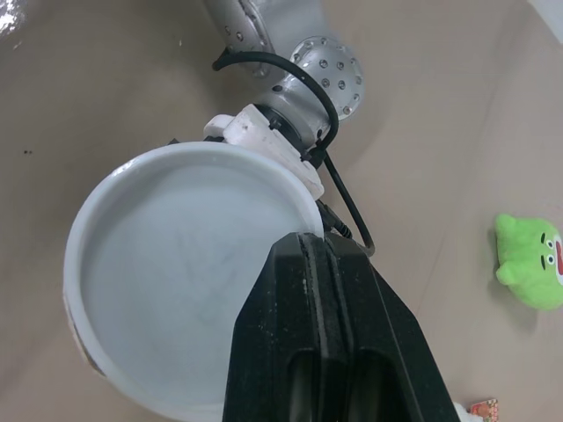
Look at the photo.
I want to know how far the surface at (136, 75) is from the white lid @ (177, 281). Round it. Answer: 17 centimetres
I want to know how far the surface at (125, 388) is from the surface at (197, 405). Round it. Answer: 2 centimetres
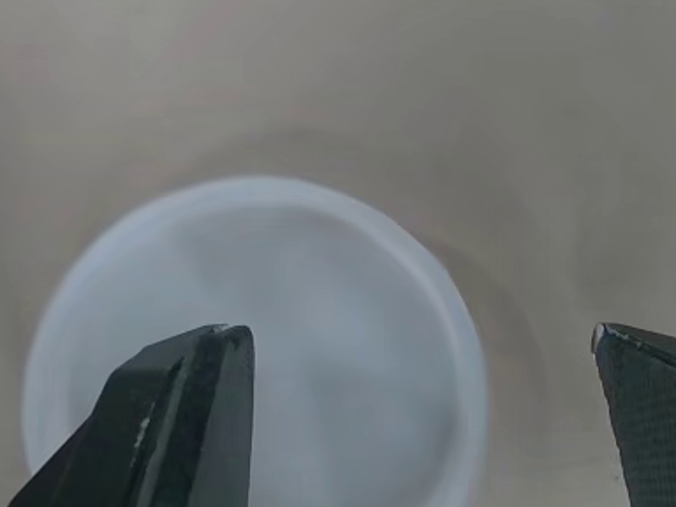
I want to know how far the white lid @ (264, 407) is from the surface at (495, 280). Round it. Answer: 4 centimetres
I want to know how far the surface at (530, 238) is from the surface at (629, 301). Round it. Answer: 2 centimetres
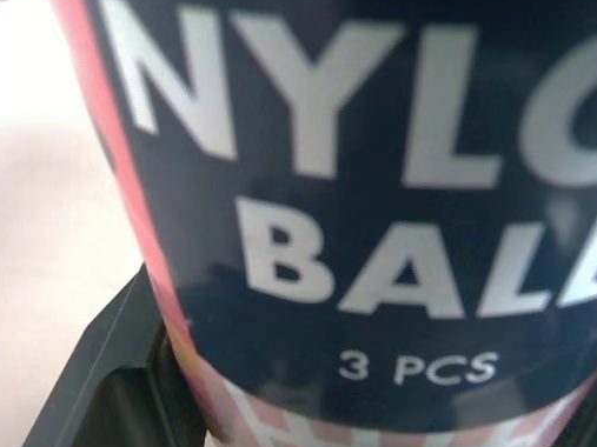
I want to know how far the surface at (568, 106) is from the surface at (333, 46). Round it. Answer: 2 centimetres
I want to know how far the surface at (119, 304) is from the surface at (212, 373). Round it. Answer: 2 centimetres
